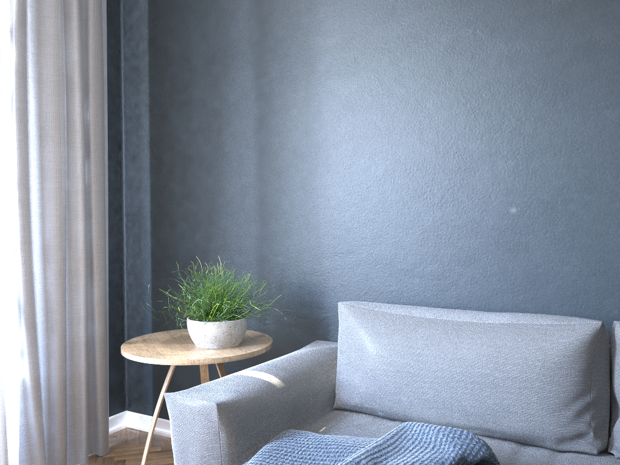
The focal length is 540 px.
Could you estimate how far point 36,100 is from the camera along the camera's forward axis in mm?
2244

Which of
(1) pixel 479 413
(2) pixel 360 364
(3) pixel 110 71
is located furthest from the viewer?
(3) pixel 110 71

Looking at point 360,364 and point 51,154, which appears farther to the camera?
point 51,154

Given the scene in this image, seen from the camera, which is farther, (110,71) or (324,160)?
(110,71)

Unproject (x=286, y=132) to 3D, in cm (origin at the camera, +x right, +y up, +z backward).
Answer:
(-11, 48, -238)

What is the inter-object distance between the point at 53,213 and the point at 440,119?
5.37 ft

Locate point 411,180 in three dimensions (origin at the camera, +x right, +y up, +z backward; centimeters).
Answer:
(40, 24, -211)

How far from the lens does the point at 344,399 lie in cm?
186

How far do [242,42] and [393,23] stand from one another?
2.41ft

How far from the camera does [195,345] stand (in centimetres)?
209

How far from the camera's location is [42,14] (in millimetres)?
2249

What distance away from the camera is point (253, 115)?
96.8 inches

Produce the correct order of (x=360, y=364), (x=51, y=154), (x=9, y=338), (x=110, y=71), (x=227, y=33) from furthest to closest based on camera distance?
(x=110, y=71) > (x=227, y=33) > (x=51, y=154) > (x=9, y=338) > (x=360, y=364)

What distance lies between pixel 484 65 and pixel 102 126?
1686mm

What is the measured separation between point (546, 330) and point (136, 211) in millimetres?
2076

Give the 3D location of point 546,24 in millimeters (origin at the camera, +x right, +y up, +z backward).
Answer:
(823, 754, -1868)

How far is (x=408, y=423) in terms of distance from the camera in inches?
59.9

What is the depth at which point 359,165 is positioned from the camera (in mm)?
2215

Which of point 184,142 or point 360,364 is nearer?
point 360,364

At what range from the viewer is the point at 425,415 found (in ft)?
5.57

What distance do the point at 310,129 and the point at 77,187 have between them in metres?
1.05

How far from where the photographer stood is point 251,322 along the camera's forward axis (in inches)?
98.2

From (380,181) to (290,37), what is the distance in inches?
30.5
